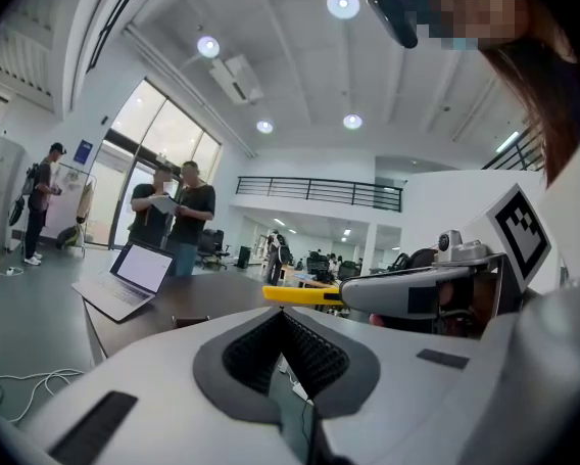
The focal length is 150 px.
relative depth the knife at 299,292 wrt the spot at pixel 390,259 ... -5.94 metres
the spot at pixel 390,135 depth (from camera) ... 4.43 metres
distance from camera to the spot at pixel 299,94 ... 3.87 metres
